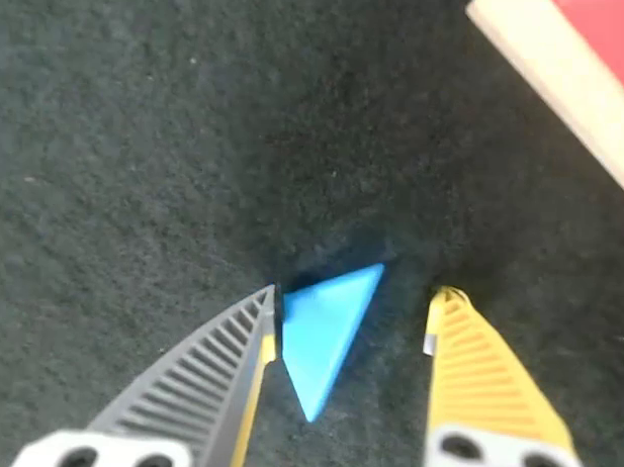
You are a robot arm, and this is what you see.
Say the depth of the point at (573, 358). In centimeters, please. Just the number.
11.8

How far back from the lens is the point at (590, 352), in centimeters? Just the number.
11.7

Need to know if the point at (83, 327) is further from the camera than the point at (269, 76). (Y/N)
Y

How far does the camera sit from the point at (556, 242), in centimeters? Just the number.
10.7

Find the depth of the point at (393, 377). In centimeters, please. Just the number.
12.4

Q: distance between the point at (219, 197) and the point at (590, 352), in centimeters? Just the number.
10.0

The point at (393, 377) from the point at (556, 242), distance, in centimeters? Just the number.
5.3

Compute the depth of the point at (219, 197) in camera coordinates. In centimeters, please. Just the number.
11.2

